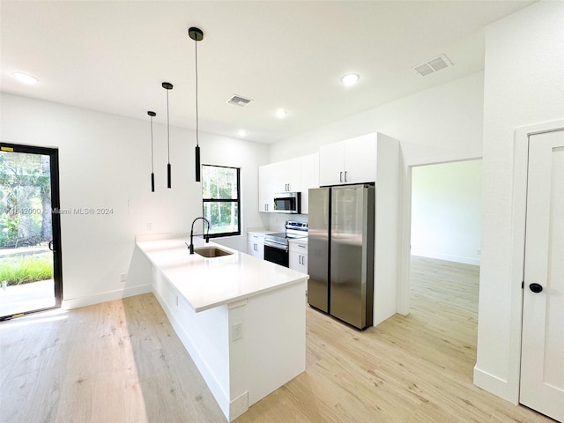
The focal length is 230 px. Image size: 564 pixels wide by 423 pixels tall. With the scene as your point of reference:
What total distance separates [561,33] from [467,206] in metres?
4.93

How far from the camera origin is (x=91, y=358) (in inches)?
90.4

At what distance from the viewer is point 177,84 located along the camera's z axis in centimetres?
265

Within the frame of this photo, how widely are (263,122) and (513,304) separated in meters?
3.76

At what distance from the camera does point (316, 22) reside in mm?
1777

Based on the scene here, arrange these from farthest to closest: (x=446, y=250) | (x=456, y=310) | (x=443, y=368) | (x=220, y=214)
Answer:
(x=446, y=250) → (x=220, y=214) → (x=456, y=310) → (x=443, y=368)

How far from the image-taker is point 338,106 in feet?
10.8

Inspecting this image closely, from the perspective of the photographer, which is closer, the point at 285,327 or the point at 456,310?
the point at 285,327

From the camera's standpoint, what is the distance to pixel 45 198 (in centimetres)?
321

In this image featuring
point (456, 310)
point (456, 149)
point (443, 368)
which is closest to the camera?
point (443, 368)

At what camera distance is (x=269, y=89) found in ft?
9.22

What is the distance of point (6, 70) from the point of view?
2.38m

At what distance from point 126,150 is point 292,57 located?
3.03 m

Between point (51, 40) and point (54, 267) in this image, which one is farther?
point (54, 267)

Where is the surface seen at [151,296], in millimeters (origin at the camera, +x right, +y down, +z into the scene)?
(-2152, 1399, 3818)

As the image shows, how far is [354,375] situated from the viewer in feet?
6.75

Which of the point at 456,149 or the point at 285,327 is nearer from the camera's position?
the point at 285,327

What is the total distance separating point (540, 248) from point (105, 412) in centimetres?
335

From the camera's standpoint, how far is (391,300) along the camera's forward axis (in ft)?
10.2

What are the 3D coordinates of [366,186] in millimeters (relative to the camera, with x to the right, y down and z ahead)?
(994, -297, 2742)

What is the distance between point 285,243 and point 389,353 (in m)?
2.17

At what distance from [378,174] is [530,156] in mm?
1290

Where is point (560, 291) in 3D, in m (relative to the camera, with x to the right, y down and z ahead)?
(1.91, 0.55, 1.59)
